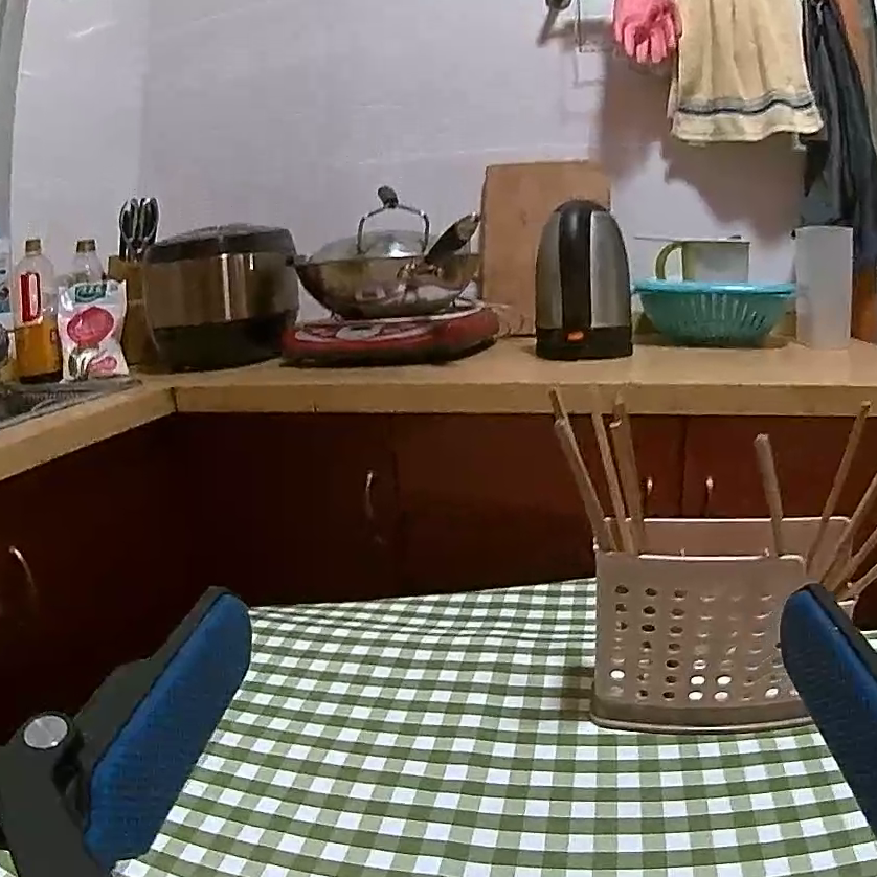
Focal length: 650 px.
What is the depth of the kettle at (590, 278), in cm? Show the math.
Real size ≈ 13.7 cm
Opposite edges: (536, 280), (629, 278)
Size in the image = √((629 − 536)² + (280 − 278)²) = 93 px
Depth = focal length × real size / size in the image = 650 × 13.7 / 93 = 95.8 cm
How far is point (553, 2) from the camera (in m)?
1.165
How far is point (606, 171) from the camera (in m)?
1.240
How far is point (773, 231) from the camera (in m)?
1.207
